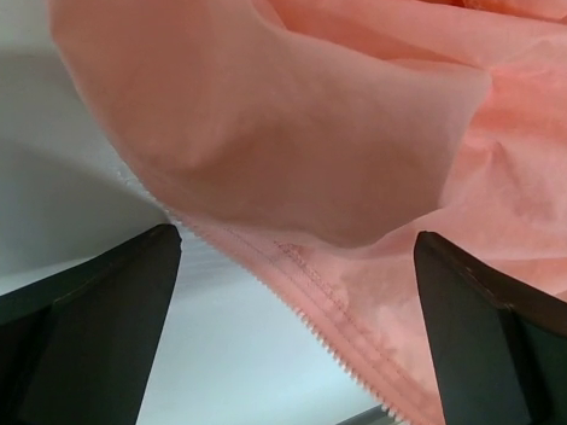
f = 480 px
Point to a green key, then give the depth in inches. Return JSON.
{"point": null, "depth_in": null}
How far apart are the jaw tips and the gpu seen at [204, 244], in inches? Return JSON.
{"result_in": null}
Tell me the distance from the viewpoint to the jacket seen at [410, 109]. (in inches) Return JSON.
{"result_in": 4.3}
